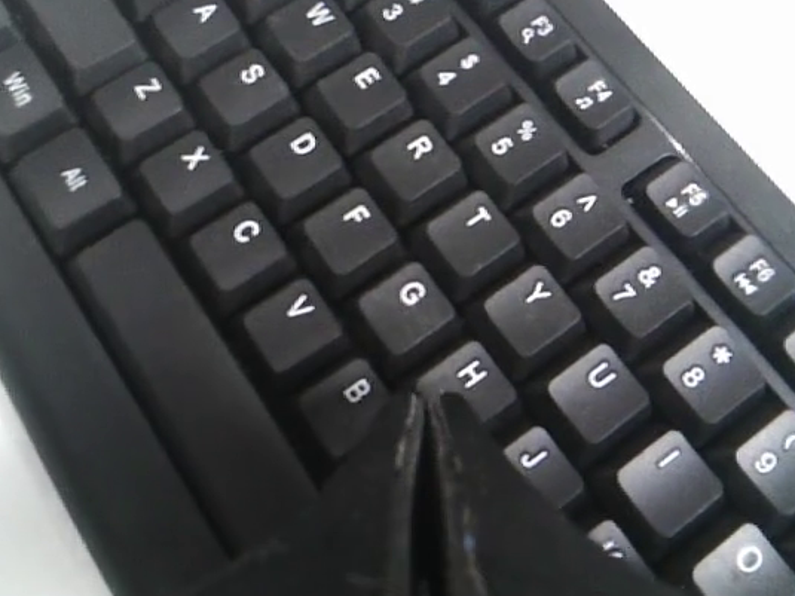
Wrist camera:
[request] From the fingertips, how far forward (along the gripper axis) is the keyboard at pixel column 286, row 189?
a) 2.2 in
b) 3.1 in
c) 1.5 in
[reply] c
[request] need to line up on the keyboard, how much each way
a) 1.0 in to the left, 1.6 in up
b) 1.0 in to the left, 1.6 in down
c) 1.0 in to the right, 1.6 in down
d) 1.0 in to the right, 1.6 in up
[reply] a
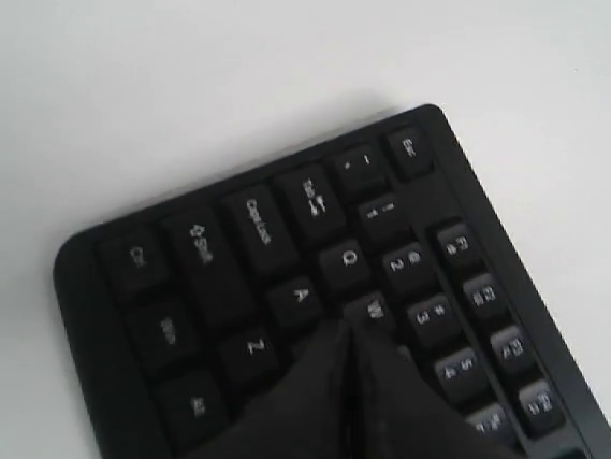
[request] From the fingertips, how far forward (along the gripper axis) is the keyboard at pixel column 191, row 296?
a) 1.1 in
b) 1.8 in
[reply] b
[request] need to line up on the keyboard, how much each way
a) 1.9 in to the right, 0.0 in up
b) 1.9 in to the left, 0.0 in up
[reply] b
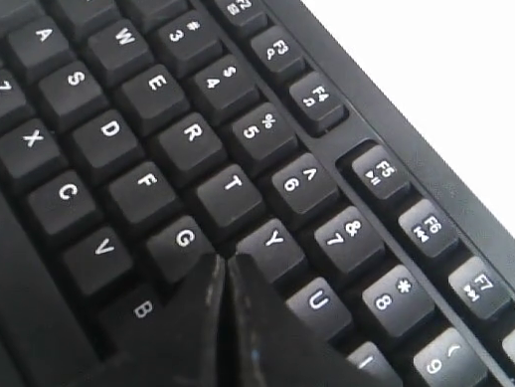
[request] From the fingertips, how far forward (along the gripper axis) is the keyboard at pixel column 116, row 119?
a) 2.9 in
b) 1.4 in
[reply] b
[request] need to line up on the keyboard, how much each way
a) 1.2 in to the right, 1.6 in down
b) 1.2 in to the left, 1.6 in up
c) 1.2 in to the right, 1.6 in up
d) 1.2 in to the left, 1.6 in down
[reply] b
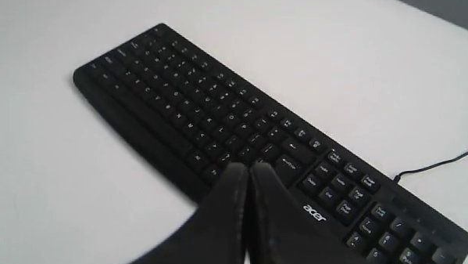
[request] From the fingertips, how far forward (along the gripper axis) is the keyboard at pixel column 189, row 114?
a) 18.3 in
b) 6.6 in
c) 30.7 in
d) 11.0 in
[reply] d
